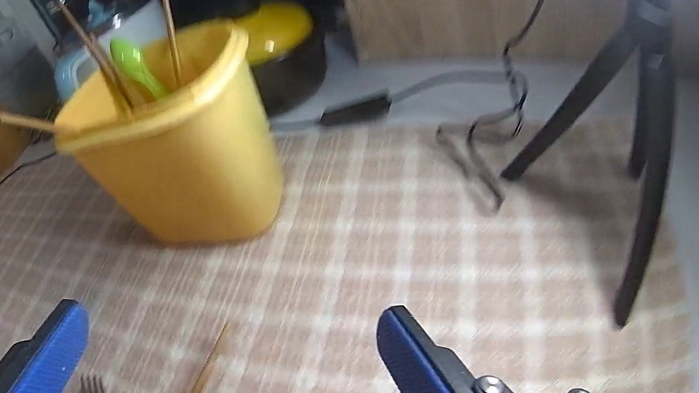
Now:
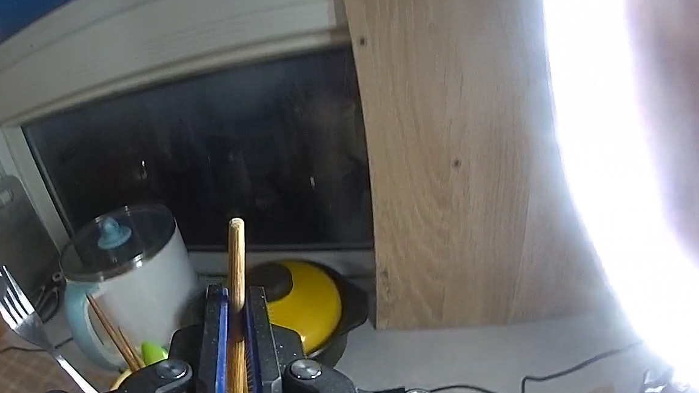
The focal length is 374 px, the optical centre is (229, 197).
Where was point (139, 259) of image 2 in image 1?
[117, 19]
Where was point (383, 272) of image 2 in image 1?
out of view
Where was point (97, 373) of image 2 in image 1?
hidden
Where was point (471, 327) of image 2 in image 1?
[458, 59]
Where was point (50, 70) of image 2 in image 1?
out of view
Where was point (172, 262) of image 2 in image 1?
[153, 22]
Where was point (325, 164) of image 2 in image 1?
out of view
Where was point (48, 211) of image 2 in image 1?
[47, 43]
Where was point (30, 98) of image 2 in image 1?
out of view
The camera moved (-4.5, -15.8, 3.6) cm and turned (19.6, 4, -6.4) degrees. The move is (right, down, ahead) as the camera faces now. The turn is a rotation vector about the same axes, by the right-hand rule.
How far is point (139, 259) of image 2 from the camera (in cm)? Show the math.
Same point in image 1: (117, 19)
Lens distortion: too large to triangulate
Depth by eye ≈ 42.2 cm
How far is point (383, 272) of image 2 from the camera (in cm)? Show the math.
Same point in image 1: out of view, so can't triangulate
Depth by eye ≈ 38.3 cm
